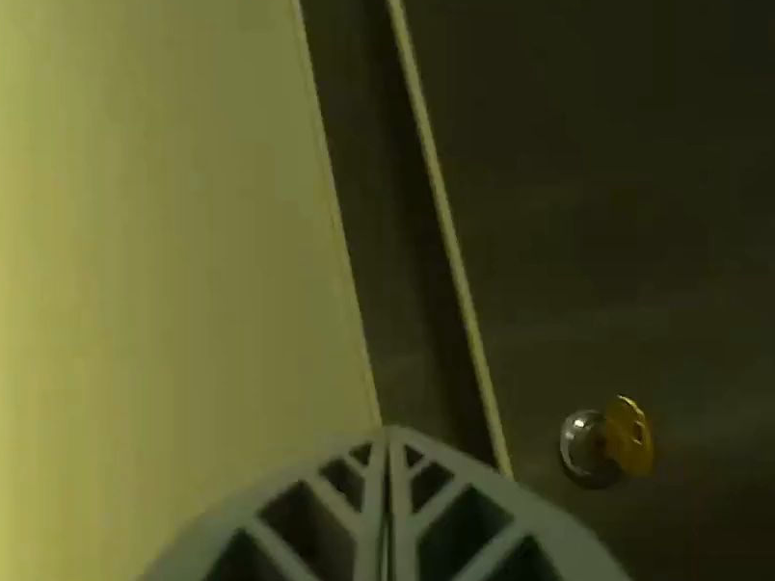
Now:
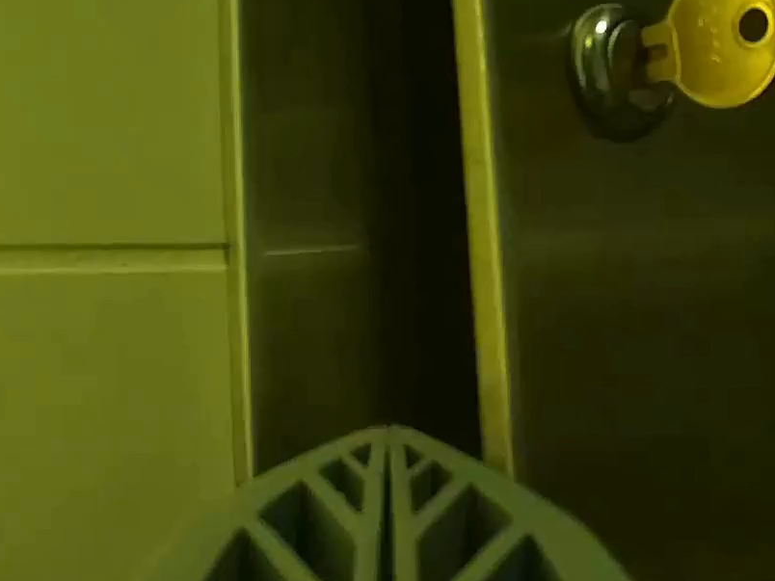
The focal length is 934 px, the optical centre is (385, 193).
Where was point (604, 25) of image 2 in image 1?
[576, 423]
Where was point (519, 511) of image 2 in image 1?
on the gripper
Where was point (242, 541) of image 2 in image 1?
on the gripper
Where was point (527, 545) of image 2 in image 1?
on the gripper
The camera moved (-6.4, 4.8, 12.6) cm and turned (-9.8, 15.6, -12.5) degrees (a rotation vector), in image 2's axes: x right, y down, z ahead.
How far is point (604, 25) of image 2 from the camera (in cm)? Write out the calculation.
Match in image 1: (576, 423)
Lens distortion: small
Corrected for the turn = (576, 423) rotated by (9.8, -15.6, 12.5) degrees = (284, 264)
Parallax in x = 284 − 604 = -320 px
Pixels from centre = 284 − 385 = -101 px
Depth = (focal length × move right − pixels from centre × move ahead) / parallax = (934 × (-6.4) − (-101) × 12.6) / (-320) = (-5977.6 − (-1272.6)) / (-320) = -4705 / (-320) = 14.7 cm
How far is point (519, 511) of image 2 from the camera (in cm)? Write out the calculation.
Match in image 1: it moves with the camera, so can't triangulate
Estimated depth ≈ 10.3 cm
